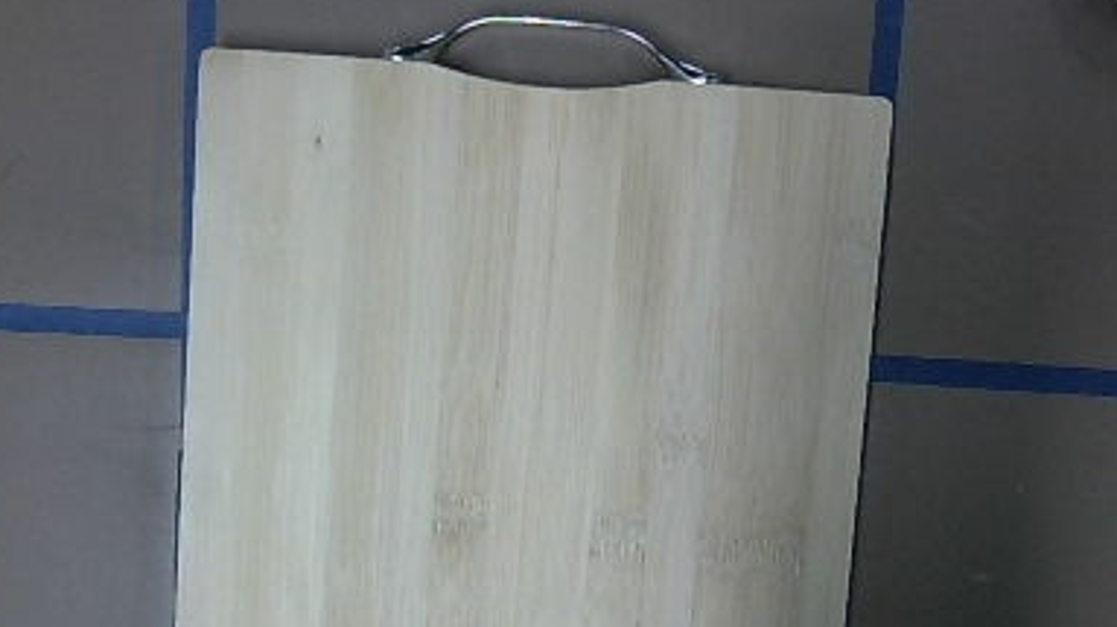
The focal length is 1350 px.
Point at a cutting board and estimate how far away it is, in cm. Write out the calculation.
Pixel: (532, 348)
Edge pixels: (183, 501), (849, 552)
Size in pixels = √((849 − 183)² + (552 − 501)²) = 668 px
Physical size ≈ 24.2 cm
Distance from the camera = focal length × physical size ÷ size in pixels = 1350 × 24.2 ÷ 668 = 48.9 cm
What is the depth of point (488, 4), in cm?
47.8
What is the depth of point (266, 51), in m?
0.482
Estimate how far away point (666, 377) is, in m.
0.482
